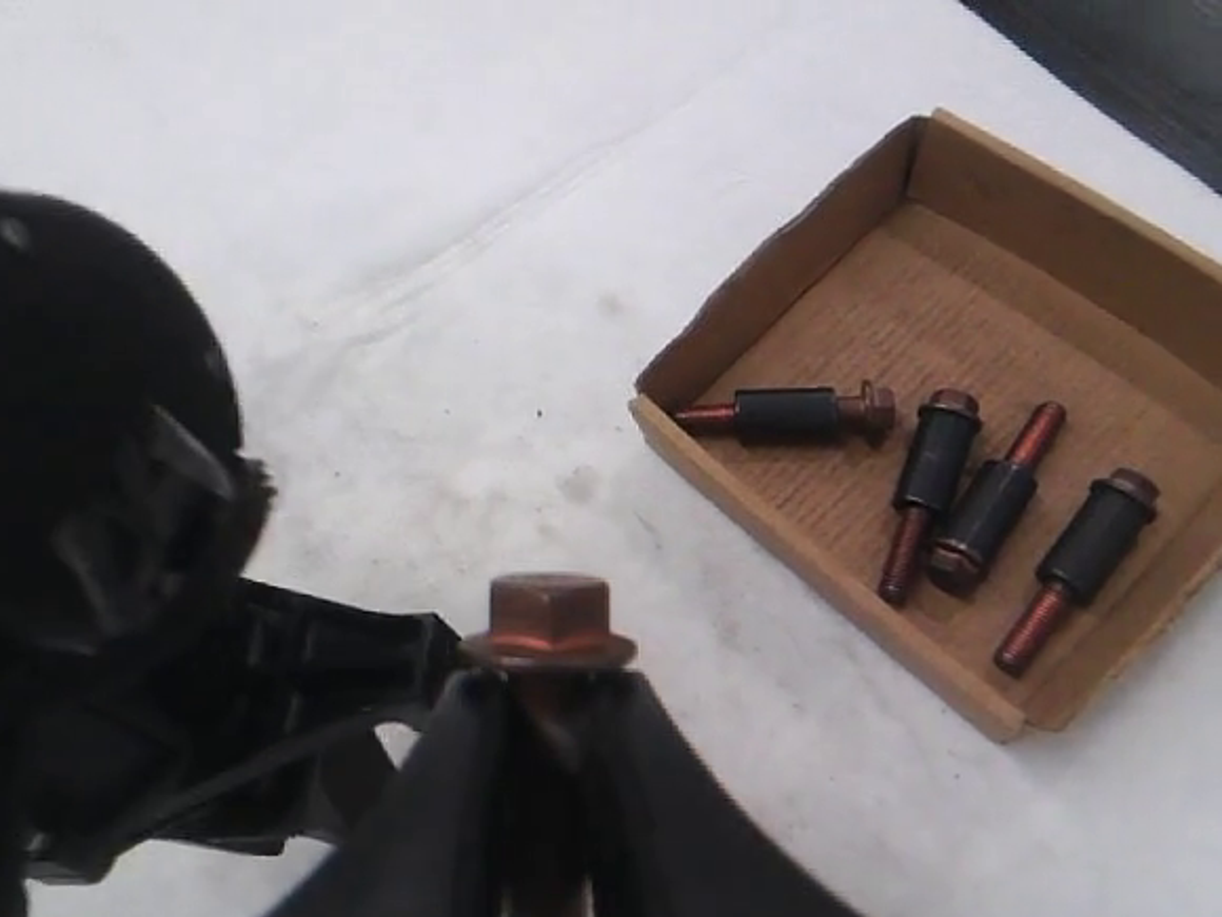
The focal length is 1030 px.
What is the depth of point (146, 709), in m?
0.205
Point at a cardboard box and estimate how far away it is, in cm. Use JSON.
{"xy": [949, 264], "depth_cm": 37.8}
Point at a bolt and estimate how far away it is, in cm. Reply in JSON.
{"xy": [1098, 538], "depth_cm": 31.4}
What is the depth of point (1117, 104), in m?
0.392
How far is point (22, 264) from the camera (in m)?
0.144
